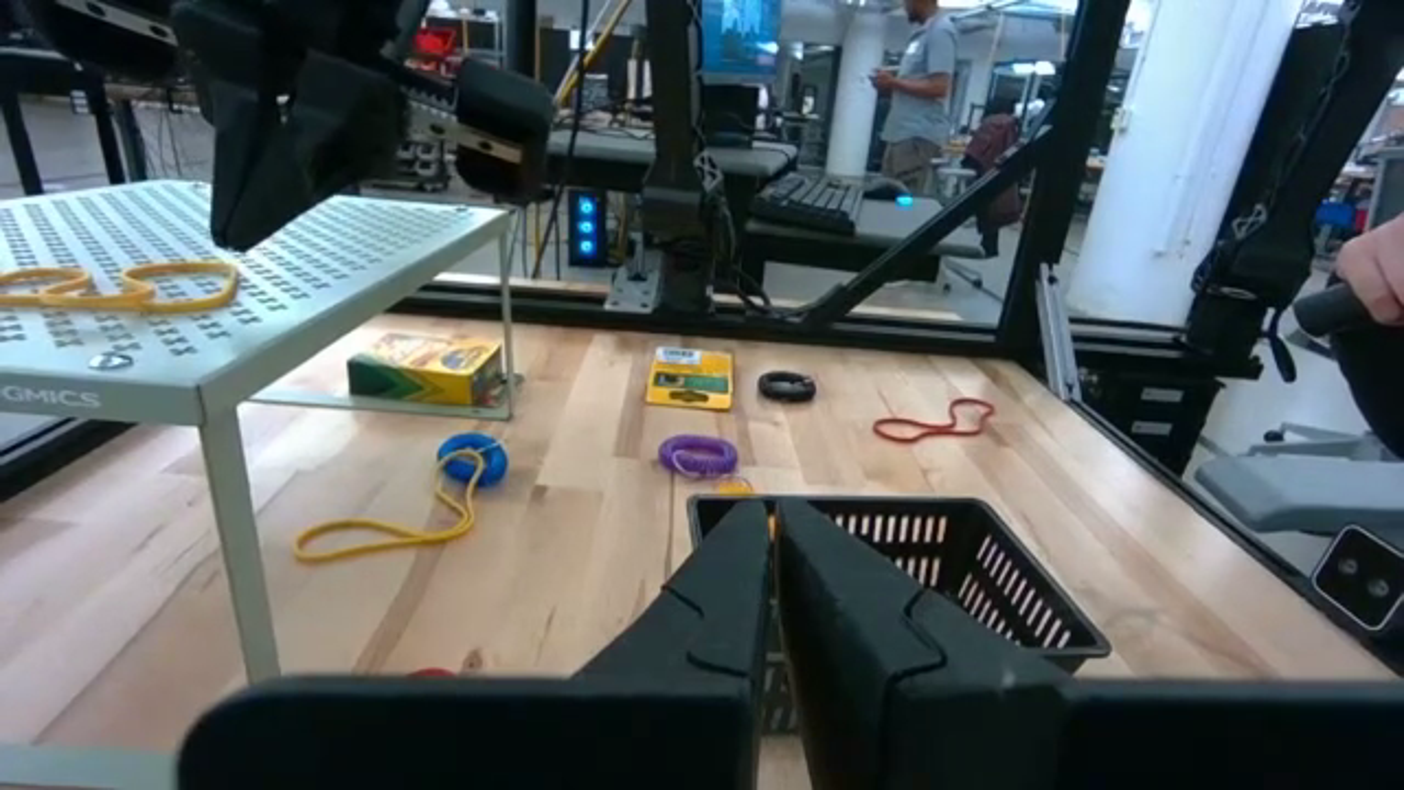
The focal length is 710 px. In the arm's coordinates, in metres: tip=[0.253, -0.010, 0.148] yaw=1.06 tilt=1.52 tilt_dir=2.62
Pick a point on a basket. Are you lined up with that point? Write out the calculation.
Basket: pixel (948, 540)
Going straight down, the gripper lands: below the picture
Error right in the picture ≈ 0.128 m
Error up in the picture ≈ 0.221 m
Picture right, in the arm's axes = (cos(yaw), sin(yaw)) = (cos(1.06), sin(1.06)) = (0.489, 0.872)
Picture up, in the arm's axes = (-sin(yaw), cos(yaw)) = (-0.872, 0.489)
Move = error right · picture right + error up · picture up = 0.128 · (0.489, 0.872) + 0.221 · (-0.872, 0.489) = (-0.130, 0.220) m
New position = tip + move = (0.253, -0.010) + (-0.130, 0.220) = (0.123, 0.210) m
Distance to move = √((-0.130)² + 0.220²) = 0.256 m
Lined up (within 0.02 m)? 0.256 ≥ 0.02, so no
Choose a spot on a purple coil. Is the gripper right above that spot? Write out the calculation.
Purple coil: pixel (698, 457)
Going straight down, the gripper lands: below the picture
Error right in the picture ≈ -0.003 m
Error up in the picture ≈ 0.350 m
Picture right, in the arm's axes = (cos(yaw), sin(yaw)) = (cos(1.06), sin(1.06)) = (0.489, 0.872)
Picture up, in the arm's axes = (-sin(yaw), cos(yaw)) = (-0.872, 0.489)
Move = error right · picture right + error up · picture up = -0.003 · (0.489, 0.872) + 0.350 · (-0.872, 0.489) = (-0.307, 0.169) m
New position = tip + move = (0.253, -0.010) + (-0.307, 0.169) = (-0.054, 0.159) m
Distance to move = √((-0.307)² + 0.169²) = 0.350 m
Lined up (within 0.02 m)? 0.350 ≥ 0.02, so no
